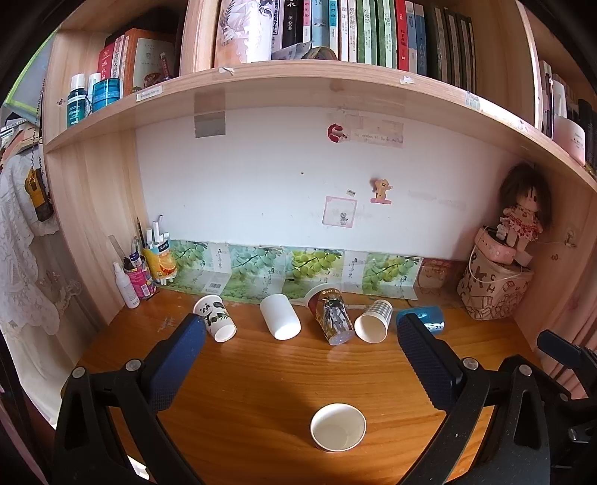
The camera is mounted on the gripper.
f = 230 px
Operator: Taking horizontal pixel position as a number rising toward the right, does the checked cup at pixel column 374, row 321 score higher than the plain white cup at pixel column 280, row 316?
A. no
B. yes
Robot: B
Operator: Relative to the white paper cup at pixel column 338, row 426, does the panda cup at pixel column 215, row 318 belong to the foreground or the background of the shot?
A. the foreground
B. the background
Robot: B
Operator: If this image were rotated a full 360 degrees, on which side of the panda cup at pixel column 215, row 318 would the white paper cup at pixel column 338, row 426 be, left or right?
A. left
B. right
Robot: B
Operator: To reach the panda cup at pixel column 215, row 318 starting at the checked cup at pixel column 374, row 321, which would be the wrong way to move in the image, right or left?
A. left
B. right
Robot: B
